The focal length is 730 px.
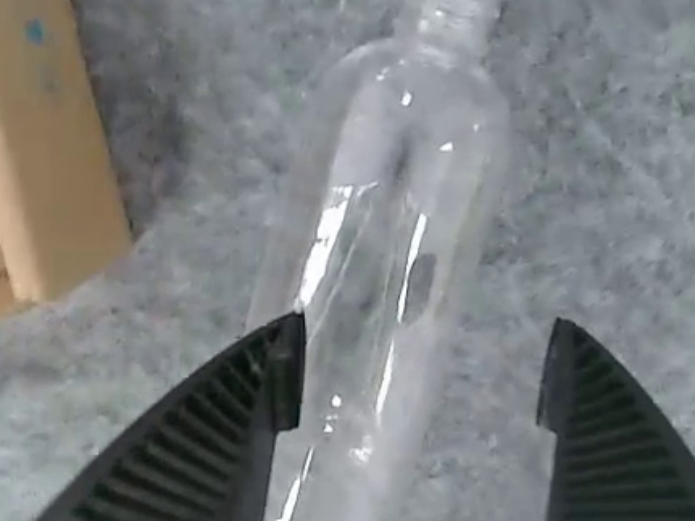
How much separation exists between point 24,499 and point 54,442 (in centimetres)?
1.7

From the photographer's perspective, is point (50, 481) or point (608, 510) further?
point (50, 481)

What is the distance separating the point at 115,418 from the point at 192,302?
0.035 metres

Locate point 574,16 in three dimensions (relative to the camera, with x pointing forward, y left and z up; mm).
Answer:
(161, -52, 55)

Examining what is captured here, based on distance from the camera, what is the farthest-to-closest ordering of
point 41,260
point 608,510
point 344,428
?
1. point 344,428
2. point 41,260
3. point 608,510

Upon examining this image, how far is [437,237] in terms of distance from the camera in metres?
0.171

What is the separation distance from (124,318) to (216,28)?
71mm

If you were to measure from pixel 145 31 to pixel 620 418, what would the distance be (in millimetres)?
128

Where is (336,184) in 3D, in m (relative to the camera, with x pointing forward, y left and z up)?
(0.169, 0.003, 0.018)

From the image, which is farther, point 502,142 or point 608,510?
point 502,142

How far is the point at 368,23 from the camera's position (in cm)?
16.2

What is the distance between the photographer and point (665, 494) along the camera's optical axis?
89mm

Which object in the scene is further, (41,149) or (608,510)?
(41,149)

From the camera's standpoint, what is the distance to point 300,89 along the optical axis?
165 millimetres

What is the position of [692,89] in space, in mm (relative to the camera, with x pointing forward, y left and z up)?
(164, -80, 40)

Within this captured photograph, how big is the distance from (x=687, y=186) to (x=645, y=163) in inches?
0.46

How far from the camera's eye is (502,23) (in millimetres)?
162

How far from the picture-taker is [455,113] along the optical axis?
0.165 m

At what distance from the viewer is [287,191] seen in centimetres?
17.0

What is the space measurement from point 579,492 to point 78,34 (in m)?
0.141

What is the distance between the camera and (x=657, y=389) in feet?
0.583

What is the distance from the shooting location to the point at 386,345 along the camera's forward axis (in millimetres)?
177

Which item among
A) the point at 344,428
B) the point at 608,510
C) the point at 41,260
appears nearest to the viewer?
the point at 608,510
